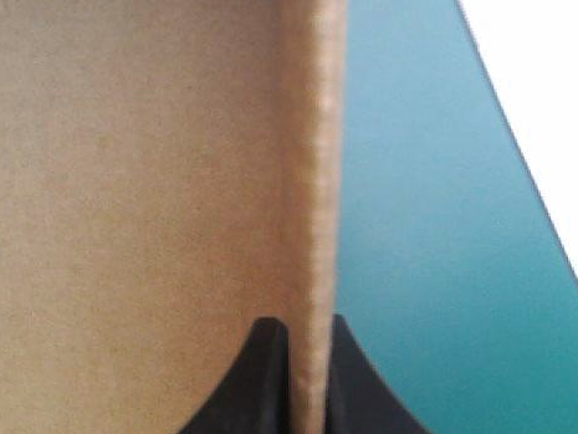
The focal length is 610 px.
(1) How far back from the lens is the surface at x=403, y=259? Report lengths in millimeters.
Solution: 247
(2) Give an estimate of the distance between the surface at x=450, y=295 and the surface at x=403, y=259. Report lengths in millimeters.
Solution: 25
(3) Give me the range from the camera to the surface at x=510, y=343. Report lengths in millimeters.
Solution: 256
(4) the depth at the surface at x=419, y=208? Report lengths in millimeters.
Solution: 245
(5) What's the z-distance of the surface at x=384, y=280 from the camera? Report lengths in millimeters.
Solution: 247
(6) dist the surface at x=496, y=251 to the surface at x=419, y=208? Report lengths in millimeters.
Solution: 37
